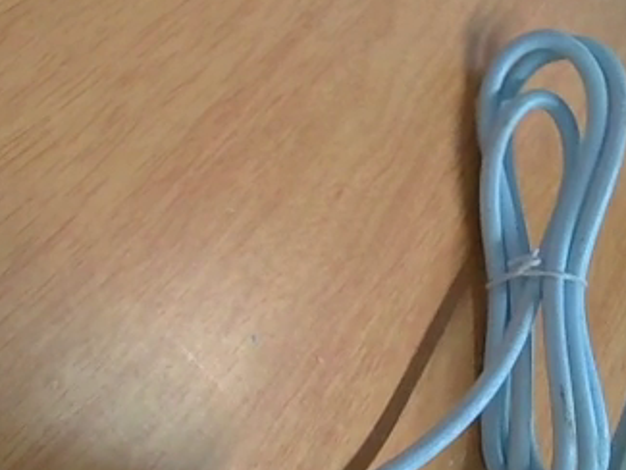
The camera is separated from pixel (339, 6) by 24.6 centimetres.
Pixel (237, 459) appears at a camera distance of 20.0 centimetres.
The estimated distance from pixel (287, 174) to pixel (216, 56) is 4.0 centimetres.
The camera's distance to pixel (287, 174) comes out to 22.3 centimetres.
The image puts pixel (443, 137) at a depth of 28.5 centimetres.
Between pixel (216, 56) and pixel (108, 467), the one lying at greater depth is pixel (216, 56).
